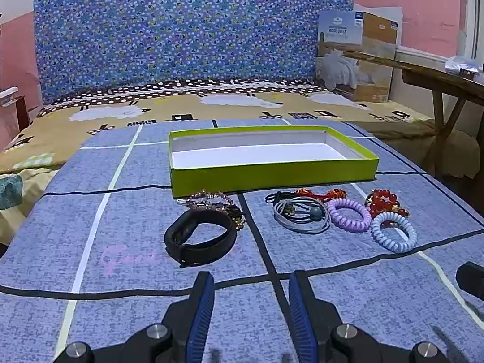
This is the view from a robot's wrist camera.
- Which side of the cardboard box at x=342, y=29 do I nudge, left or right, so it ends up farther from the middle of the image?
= left
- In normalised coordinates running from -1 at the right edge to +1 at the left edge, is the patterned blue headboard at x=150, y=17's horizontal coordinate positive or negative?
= positive
